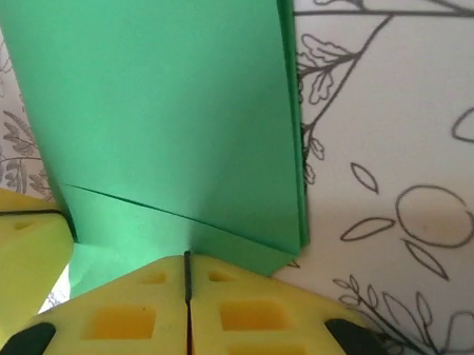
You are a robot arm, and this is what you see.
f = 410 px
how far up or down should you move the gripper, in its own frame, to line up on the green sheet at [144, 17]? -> 5.6 centimetres up
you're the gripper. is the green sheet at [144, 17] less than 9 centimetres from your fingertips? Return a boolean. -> true
